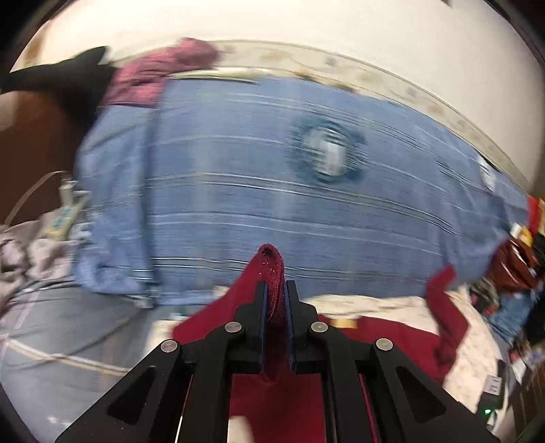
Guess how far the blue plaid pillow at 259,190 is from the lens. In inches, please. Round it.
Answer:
about 13 in
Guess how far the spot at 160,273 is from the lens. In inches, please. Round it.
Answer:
about 14 in
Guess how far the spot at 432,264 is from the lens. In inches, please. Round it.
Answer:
about 17 in
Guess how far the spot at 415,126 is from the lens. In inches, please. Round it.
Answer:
about 15 in
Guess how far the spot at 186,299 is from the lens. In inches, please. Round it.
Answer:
about 15 in
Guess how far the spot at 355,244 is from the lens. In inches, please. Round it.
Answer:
about 15 in
